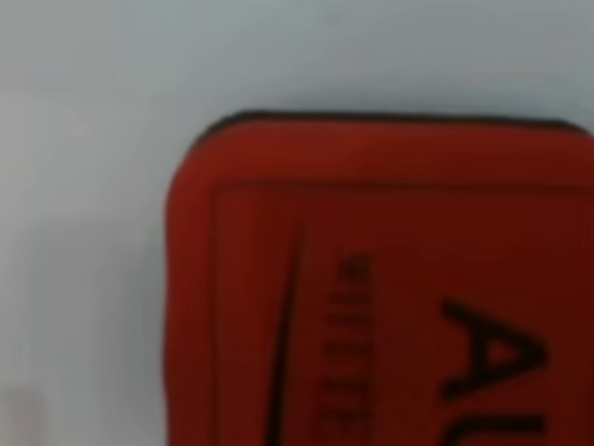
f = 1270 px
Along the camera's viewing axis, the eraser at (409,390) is 15.8 cm out.
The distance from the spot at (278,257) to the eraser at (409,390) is 2.3 cm.
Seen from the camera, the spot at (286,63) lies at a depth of 17.0 cm.
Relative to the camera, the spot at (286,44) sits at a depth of 16.9 cm.
